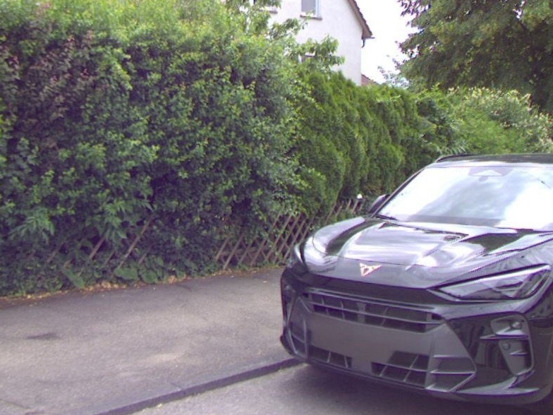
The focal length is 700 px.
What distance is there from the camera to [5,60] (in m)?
5.70

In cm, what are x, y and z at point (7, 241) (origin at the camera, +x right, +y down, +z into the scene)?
(-250, 32, 625)

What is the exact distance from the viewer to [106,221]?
23.7 ft

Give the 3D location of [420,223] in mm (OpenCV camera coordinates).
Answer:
(1015, 104, 5475)

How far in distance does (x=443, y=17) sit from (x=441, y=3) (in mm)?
2023

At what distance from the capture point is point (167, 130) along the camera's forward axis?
7562mm

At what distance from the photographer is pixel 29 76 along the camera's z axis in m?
6.23

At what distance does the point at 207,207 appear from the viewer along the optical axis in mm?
8306

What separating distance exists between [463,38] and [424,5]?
13.3 feet

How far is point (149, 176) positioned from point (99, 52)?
1.34 m

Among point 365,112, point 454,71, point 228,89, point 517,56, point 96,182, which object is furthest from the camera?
point 454,71

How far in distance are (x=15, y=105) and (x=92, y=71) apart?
0.98m

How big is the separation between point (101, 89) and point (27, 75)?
2.47 feet

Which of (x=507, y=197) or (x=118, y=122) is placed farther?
(x=118, y=122)

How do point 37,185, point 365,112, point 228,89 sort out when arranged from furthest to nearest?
1. point 365,112
2. point 228,89
3. point 37,185

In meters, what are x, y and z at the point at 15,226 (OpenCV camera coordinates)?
(-2.46, 0.19, 6.32)

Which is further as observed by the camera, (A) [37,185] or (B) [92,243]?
(B) [92,243]

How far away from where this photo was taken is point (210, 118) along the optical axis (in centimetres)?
805

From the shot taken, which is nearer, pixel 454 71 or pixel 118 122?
pixel 118 122

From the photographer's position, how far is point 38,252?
6.71 m

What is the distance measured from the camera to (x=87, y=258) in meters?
7.16

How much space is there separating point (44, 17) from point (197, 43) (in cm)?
207

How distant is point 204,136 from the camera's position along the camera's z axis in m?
7.88
